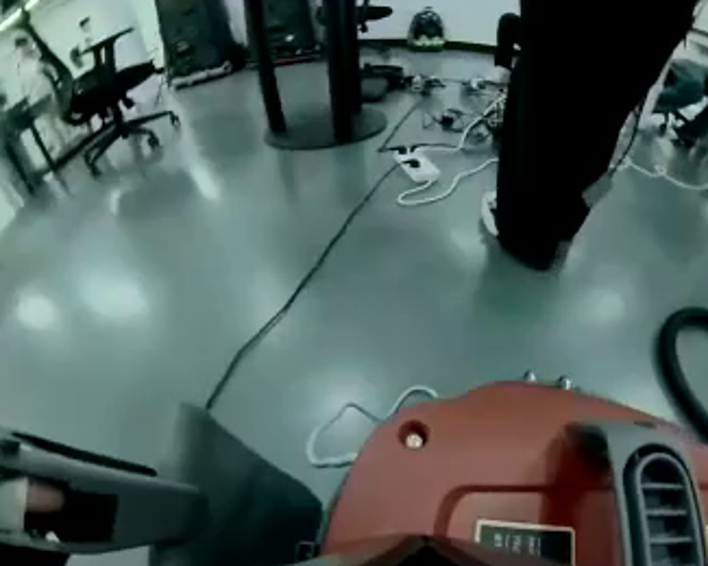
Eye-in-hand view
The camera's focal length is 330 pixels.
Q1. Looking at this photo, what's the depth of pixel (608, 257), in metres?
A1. roughly 0.754 m

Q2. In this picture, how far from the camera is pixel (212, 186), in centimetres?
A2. roughly 127.6 cm

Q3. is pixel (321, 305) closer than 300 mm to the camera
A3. nope

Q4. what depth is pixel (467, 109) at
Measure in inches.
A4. roughly 61.6 in

